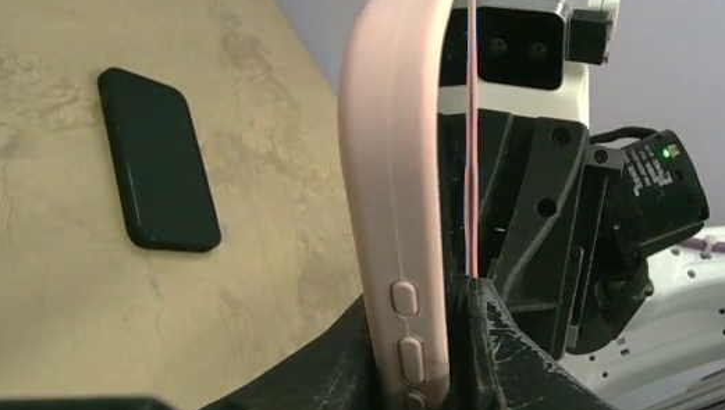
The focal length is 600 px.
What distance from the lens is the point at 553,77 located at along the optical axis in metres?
0.259

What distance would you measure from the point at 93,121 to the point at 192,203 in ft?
0.291

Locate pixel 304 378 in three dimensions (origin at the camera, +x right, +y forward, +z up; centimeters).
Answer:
(-0.8, 8.7, -2.4)

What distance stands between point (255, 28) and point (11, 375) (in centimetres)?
49.0

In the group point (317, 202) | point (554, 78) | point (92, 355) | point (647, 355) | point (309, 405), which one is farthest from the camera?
point (317, 202)

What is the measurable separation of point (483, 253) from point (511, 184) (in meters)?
0.035

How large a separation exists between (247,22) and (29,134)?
1.153 feet

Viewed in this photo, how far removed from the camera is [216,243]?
0.486m

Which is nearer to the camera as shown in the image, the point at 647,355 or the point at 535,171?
the point at 535,171

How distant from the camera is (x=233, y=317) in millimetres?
479

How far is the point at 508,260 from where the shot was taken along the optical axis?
209 millimetres

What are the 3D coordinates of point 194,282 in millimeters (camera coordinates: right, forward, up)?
(-121, 466, -57)

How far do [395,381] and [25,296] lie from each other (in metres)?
0.326

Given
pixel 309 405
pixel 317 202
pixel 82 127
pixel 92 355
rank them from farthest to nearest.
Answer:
pixel 317 202, pixel 82 127, pixel 92 355, pixel 309 405

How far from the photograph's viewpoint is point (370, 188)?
9.0 cm

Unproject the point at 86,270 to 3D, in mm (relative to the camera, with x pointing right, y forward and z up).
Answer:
(-167, 402, -40)

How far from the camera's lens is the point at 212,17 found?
2.173ft

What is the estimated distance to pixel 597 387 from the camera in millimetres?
506

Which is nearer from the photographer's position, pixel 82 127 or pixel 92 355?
pixel 92 355

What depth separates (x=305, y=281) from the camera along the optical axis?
0.571 metres

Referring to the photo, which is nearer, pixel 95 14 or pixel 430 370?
pixel 430 370

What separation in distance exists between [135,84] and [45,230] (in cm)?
15.2

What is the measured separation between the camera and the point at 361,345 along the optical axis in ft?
0.327
